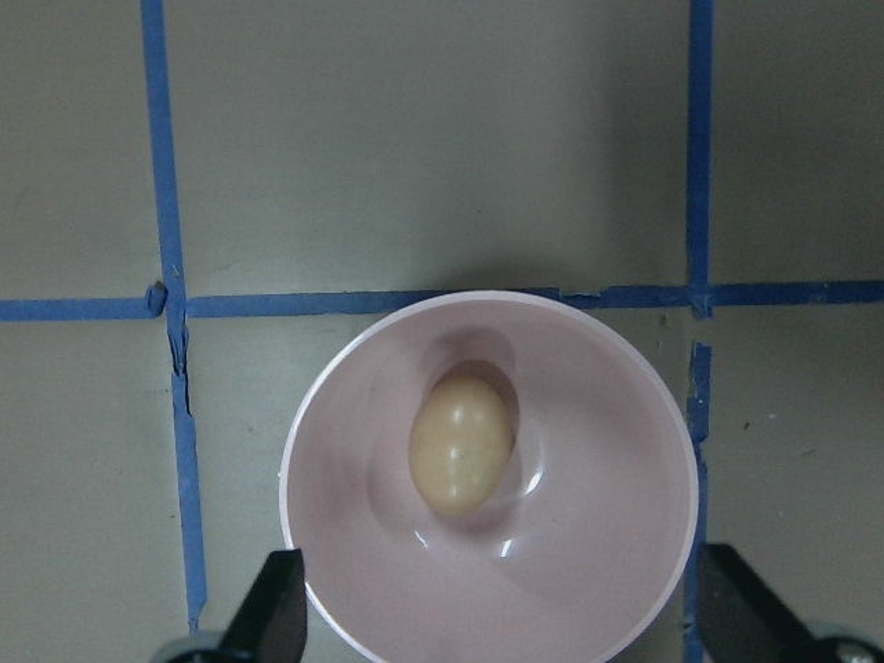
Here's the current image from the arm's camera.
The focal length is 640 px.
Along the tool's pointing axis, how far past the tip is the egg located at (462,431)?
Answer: Around 9.9 centimetres.
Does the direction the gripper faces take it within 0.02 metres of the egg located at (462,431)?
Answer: Yes.
